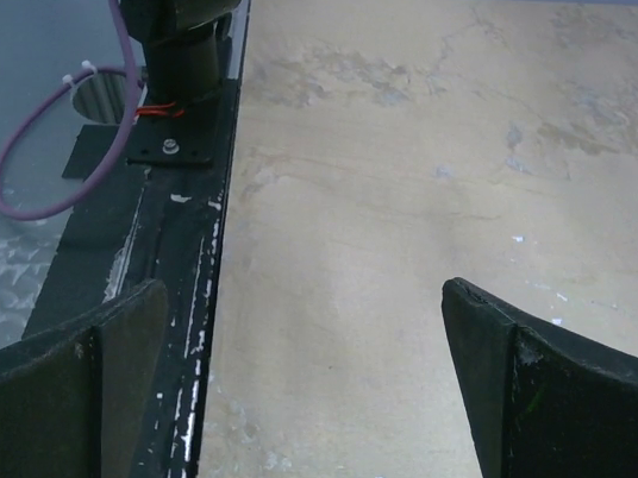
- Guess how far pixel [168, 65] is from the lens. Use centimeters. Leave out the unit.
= 38.0
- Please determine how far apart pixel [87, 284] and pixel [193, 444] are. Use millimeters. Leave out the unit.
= 128
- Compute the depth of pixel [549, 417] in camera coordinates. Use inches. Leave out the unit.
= 3.4
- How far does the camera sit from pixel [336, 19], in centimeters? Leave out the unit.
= 56.2
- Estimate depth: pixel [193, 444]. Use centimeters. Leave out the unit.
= 25.3
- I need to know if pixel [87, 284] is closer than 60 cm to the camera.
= yep
